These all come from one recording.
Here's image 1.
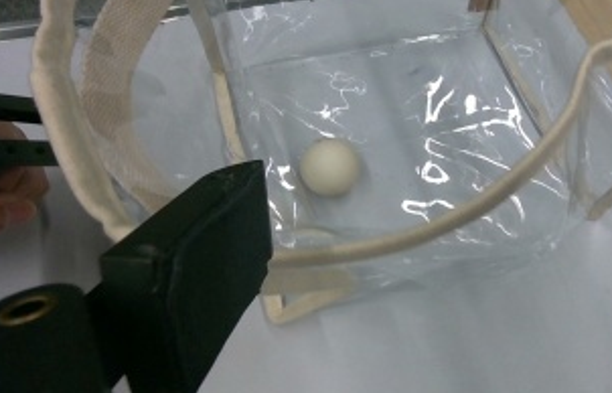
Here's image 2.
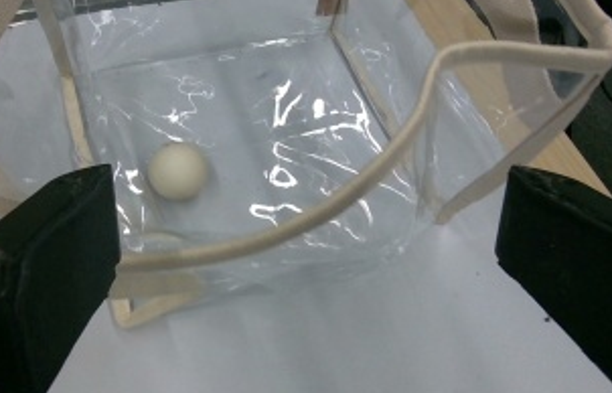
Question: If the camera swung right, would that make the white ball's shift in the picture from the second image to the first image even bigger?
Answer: No

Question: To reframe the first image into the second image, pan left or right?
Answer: Right

